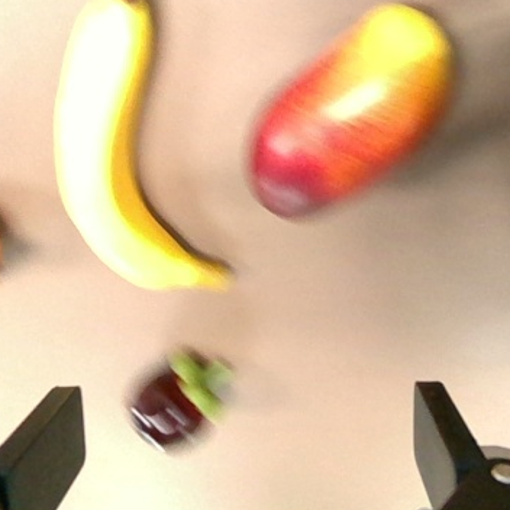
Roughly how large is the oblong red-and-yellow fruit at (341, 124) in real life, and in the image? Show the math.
True size: about 11.6 cm
Edges: (259, 198), (445, 33)
Size in the image = sqrt((445 - 259)^2 + (198 - 33)^2) = 249 px
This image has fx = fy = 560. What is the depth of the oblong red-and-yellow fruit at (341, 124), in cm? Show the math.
Depth = focal length * true size / size in the image = 560 * 11.6 / 249 = 26.1 cm
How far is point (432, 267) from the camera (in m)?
0.34
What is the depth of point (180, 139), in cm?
33.6
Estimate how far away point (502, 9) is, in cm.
26.1
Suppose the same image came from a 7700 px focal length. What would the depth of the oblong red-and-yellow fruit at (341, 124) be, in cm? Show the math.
Depth = focal length * true size / size in the image = 7700 * 11.6 / 249 = 358.7 cm
